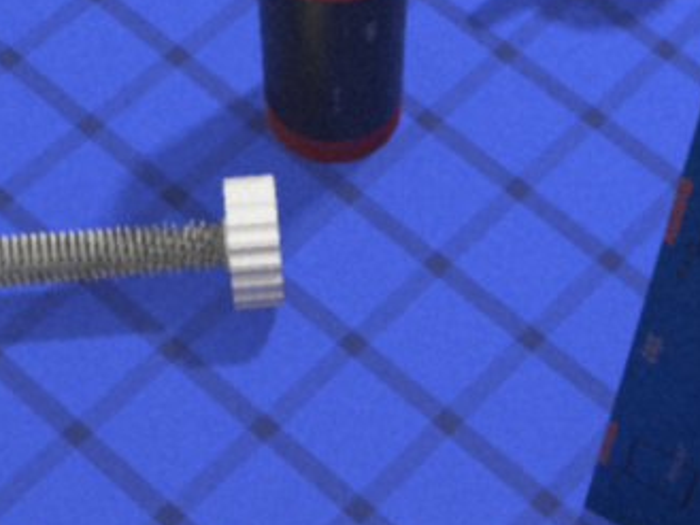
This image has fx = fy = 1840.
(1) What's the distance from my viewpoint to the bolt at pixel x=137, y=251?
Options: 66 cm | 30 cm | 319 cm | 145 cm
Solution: 66 cm
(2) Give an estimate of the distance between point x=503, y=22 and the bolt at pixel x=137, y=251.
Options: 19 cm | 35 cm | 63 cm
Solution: 19 cm
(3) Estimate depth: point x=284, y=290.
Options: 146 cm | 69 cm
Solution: 69 cm
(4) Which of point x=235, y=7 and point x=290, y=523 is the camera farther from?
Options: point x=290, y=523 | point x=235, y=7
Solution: point x=235, y=7
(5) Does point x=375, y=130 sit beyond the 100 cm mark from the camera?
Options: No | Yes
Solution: No
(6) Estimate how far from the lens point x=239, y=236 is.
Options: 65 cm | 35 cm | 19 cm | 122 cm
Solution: 65 cm
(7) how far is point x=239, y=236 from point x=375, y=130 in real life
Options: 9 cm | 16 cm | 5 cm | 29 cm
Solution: 9 cm
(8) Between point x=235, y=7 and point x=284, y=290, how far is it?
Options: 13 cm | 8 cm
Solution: 13 cm
